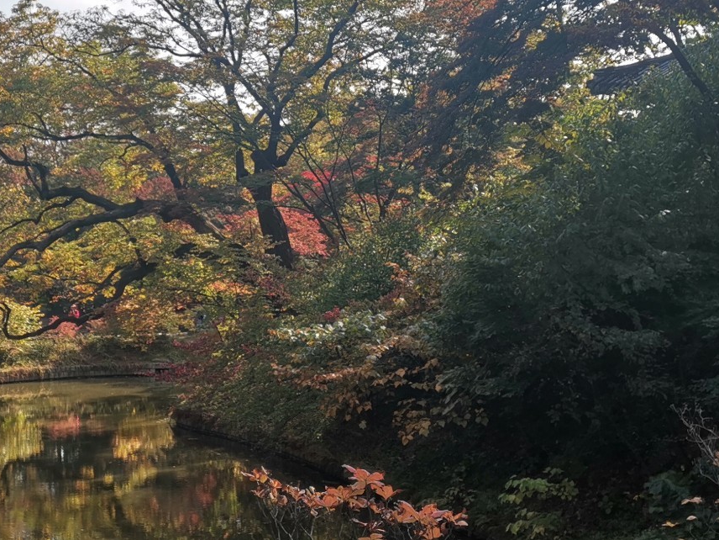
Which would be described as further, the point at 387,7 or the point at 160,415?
the point at 160,415

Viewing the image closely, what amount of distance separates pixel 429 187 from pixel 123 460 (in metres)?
7.77

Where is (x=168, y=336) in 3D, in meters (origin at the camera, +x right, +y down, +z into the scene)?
(-6.07, 2.06, 29.35)

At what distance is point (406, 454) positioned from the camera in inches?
509

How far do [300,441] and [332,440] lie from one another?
3.03ft

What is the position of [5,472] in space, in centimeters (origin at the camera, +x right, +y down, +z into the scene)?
(-617, 349, 1610)

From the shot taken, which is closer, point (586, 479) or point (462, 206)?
point (586, 479)

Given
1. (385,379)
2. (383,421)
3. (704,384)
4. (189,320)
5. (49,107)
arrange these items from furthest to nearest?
(189,320), (49,107), (383,421), (385,379), (704,384)

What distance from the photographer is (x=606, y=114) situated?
12806 mm

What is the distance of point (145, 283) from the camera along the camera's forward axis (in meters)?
19.0

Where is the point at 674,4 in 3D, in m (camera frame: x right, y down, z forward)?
(3.22, -2.78, 10.03)

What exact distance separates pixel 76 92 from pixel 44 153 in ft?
8.71

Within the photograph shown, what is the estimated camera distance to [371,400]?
44.2ft

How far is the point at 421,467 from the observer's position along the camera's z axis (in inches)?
493

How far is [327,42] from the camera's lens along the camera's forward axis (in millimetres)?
18171

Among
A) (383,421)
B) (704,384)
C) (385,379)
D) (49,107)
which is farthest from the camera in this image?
(49,107)

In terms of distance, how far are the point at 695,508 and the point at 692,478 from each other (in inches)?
14.6

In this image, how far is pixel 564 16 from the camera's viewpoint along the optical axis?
1208 centimetres

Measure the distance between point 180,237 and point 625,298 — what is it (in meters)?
11.1

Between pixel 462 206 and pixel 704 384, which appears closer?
pixel 704 384

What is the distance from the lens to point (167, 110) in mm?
18192

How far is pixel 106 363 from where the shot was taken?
3158cm

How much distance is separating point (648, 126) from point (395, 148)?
4.55m
